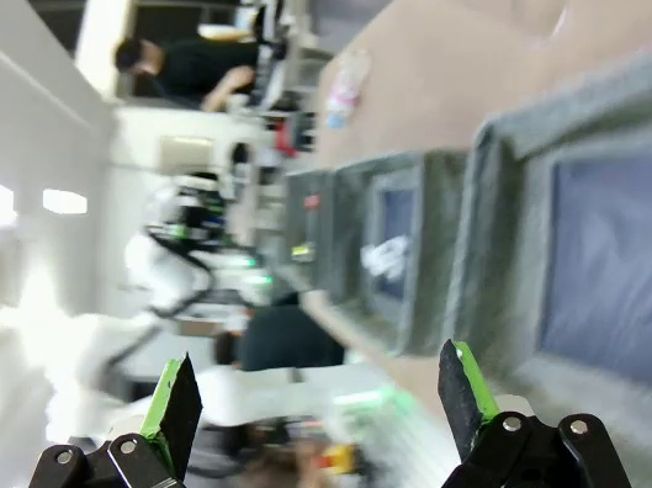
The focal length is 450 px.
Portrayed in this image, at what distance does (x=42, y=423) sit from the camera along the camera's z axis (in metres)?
3.165

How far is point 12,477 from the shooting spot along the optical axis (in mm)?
2396

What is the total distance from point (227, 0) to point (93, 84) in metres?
2.040

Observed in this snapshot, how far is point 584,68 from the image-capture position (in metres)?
0.308

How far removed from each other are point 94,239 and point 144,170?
108.4 cm

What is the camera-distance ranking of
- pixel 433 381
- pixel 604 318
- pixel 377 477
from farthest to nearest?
pixel 377 477, pixel 433 381, pixel 604 318

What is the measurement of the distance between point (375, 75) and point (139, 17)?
5514 mm

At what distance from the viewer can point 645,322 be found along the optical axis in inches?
9.74

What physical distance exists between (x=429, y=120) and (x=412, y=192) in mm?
101

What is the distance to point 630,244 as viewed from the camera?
26.4cm

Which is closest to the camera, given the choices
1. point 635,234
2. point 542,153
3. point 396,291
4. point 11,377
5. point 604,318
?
point 635,234

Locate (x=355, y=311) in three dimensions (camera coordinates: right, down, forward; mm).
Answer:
(45, 102, 680)

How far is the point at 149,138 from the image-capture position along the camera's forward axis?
531.3 cm

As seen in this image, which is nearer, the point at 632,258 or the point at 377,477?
the point at 632,258

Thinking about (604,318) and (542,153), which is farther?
(542,153)

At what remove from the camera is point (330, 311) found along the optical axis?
26.16 inches

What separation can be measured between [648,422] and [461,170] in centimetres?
30.5

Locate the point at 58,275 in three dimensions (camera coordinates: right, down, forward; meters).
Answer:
(-2.582, 0.308, 3.829)

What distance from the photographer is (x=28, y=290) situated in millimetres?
3133

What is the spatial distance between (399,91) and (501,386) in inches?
18.56

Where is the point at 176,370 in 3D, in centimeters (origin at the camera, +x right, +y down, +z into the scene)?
(-4.4, 3.7, 12.4)

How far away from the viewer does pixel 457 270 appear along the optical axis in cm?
36.3

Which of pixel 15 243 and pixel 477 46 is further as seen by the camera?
pixel 15 243
